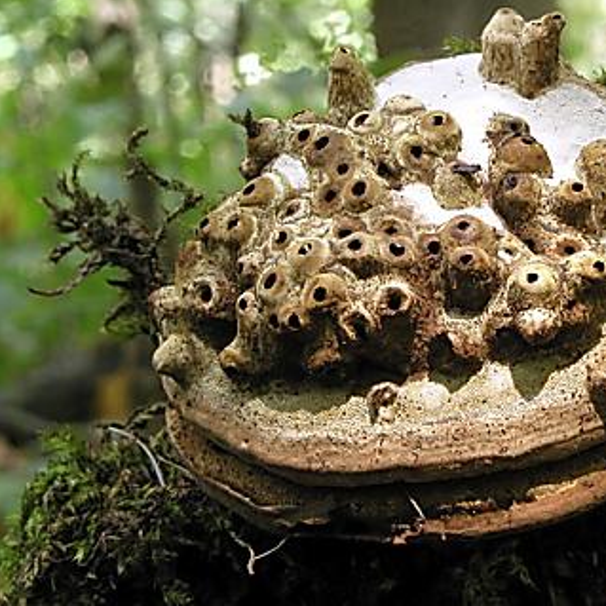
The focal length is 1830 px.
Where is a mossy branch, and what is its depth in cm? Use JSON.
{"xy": [114, 236], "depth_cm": 53.7}
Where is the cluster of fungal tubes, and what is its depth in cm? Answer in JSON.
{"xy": [396, 259], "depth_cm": 44.4}
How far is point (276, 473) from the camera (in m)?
0.44
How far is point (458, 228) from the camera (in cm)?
45.2
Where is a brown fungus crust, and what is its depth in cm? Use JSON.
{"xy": [434, 310], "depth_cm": 44.4}
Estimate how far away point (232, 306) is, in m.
0.46
